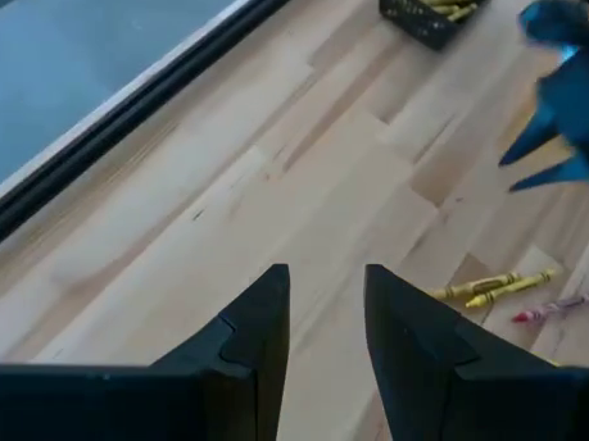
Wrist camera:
In the photo, the yellow crayon @ (534, 281) is found to the right of the gripper.
In the photo, the pink crayon @ (534, 314) is found to the right of the gripper.
The gripper's vertical error to the pink crayon @ (534, 314), expressed in its own frame, is 152 mm down.
